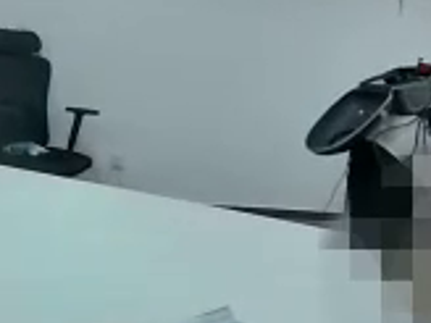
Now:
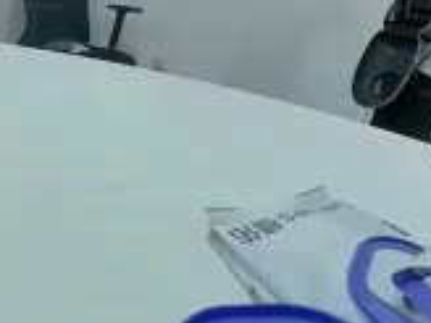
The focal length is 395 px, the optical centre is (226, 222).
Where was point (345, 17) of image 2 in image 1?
[294, 109]
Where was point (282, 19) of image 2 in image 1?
[234, 116]
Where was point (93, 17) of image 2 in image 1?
[51, 119]
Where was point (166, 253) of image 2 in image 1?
out of view
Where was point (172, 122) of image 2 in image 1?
[83, 236]
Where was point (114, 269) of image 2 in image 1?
out of view
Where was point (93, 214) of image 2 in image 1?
out of view
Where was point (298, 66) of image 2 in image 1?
[252, 160]
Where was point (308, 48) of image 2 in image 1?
[261, 142]
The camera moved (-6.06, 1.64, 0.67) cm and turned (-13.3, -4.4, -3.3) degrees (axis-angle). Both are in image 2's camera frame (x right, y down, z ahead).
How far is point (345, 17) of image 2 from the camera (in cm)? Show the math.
Match in image 1: (294, 109)
Lens distortion: too large to triangulate
Depth by eye ≈ 272.1 cm
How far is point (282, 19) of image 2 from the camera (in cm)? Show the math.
Match in image 1: (234, 116)
Lens distortion: too large to triangulate
Depth by eye ≈ 260.6 cm
